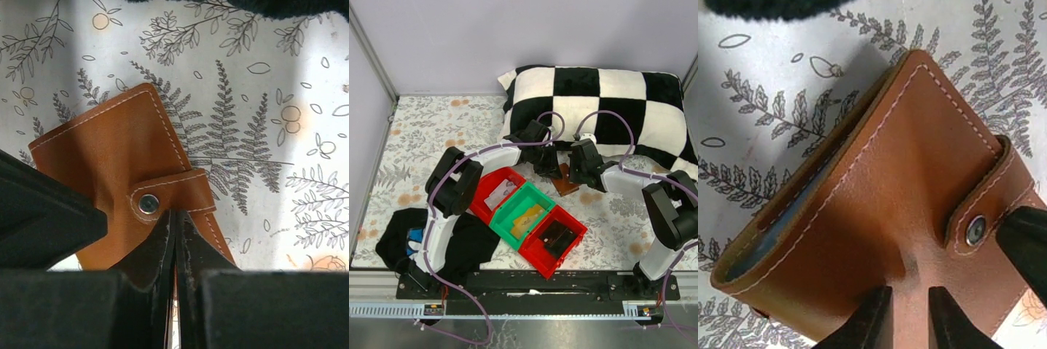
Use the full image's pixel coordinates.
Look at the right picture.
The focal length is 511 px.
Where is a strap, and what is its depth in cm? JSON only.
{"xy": [999, 191], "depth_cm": 15.5}
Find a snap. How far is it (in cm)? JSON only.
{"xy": [975, 230], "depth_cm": 15.4}
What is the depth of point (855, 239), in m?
0.131
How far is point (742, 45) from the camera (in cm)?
11.1
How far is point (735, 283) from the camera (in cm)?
11.8
